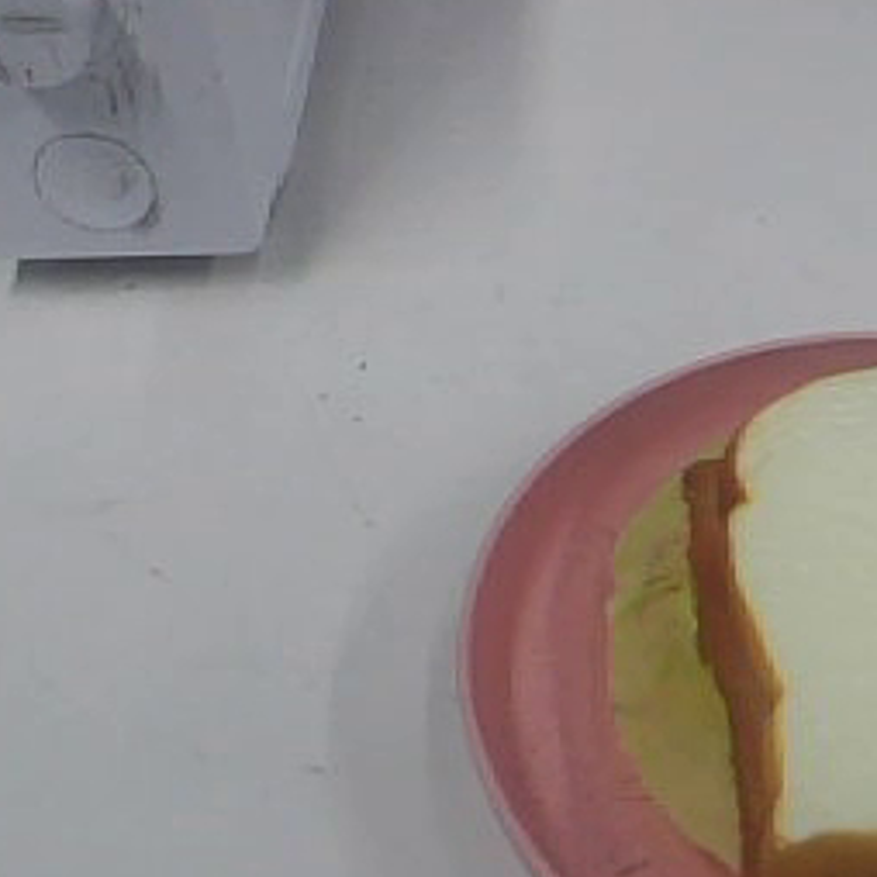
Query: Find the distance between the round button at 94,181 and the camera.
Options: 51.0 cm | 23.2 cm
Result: 51.0 cm
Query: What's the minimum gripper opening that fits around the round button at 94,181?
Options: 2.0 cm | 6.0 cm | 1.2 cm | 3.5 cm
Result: 3.5 cm
